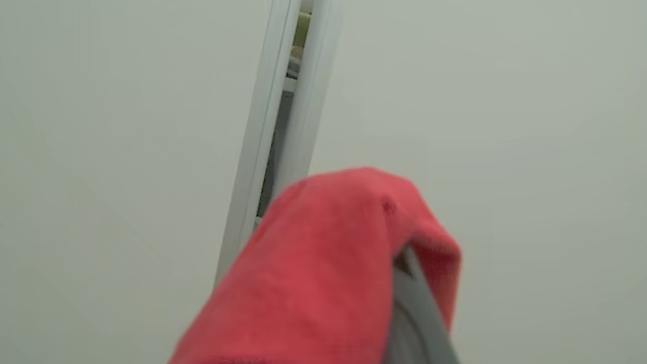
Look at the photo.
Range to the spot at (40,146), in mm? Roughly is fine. 499
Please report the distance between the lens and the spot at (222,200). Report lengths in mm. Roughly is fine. 562
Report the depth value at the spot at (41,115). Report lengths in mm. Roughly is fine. 495
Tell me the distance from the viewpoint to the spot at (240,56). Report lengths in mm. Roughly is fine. 542
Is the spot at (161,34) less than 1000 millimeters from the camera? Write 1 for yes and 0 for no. 1
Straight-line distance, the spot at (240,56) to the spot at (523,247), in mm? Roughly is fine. 465
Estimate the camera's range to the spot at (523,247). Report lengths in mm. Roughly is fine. 697
